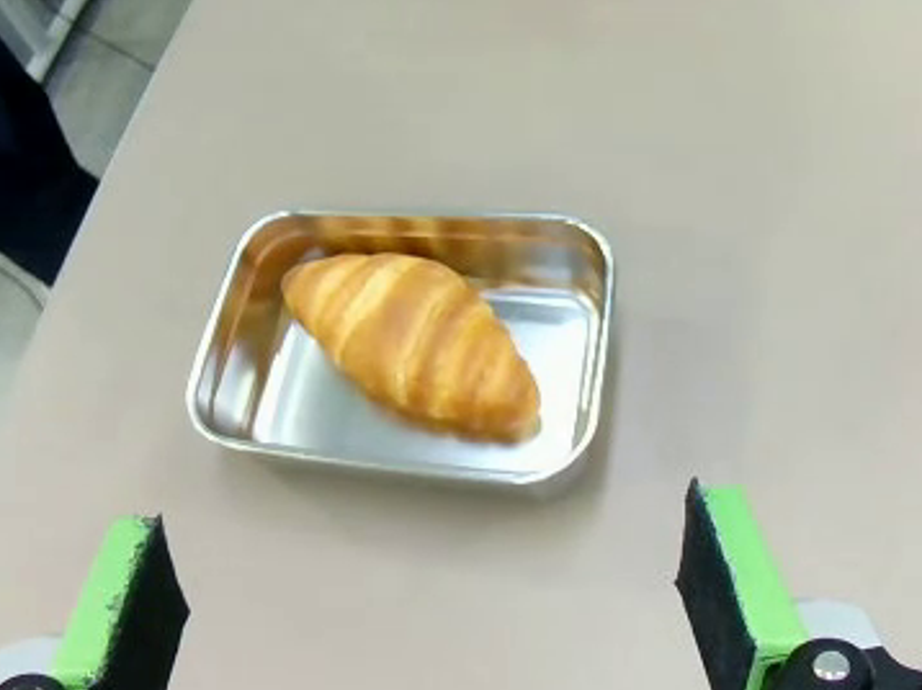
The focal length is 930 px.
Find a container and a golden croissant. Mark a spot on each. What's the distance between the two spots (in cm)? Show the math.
Container: at (266, 392), depth ≈ 46.6 cm
Golden croissant: at (397, 320), depth ≈ 42.2 cm
Offset in the image plane ≈ 7.8 cm
Depth offset = 46.6 - 42.2 = 4.4 cm
Total distance = √(offset in the image plane² + depth offset²) = √(7.8² + 4.4²) = 9.0 cm
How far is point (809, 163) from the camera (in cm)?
46.3
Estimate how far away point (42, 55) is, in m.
2.090
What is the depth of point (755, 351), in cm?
41.7
